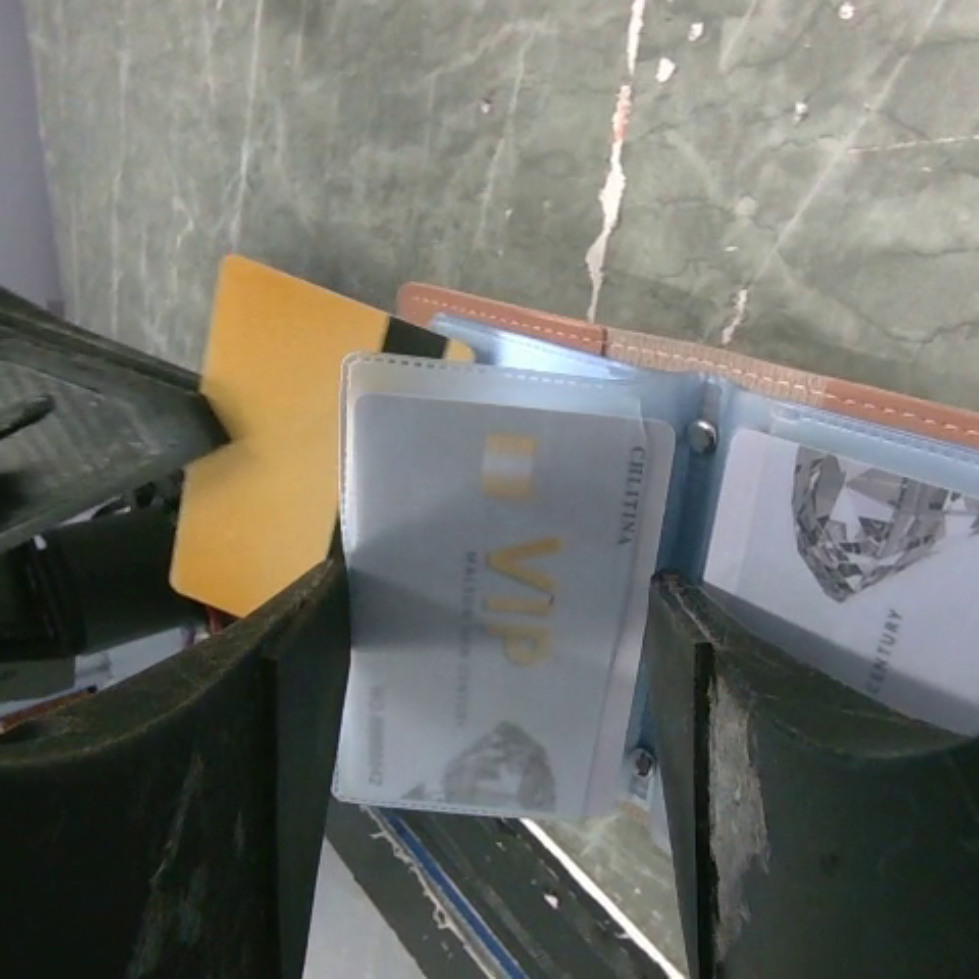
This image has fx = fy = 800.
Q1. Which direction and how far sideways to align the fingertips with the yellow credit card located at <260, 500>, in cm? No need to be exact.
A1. Left by 6 centimeters

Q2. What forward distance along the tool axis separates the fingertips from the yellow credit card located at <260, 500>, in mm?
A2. About 26 millimeters

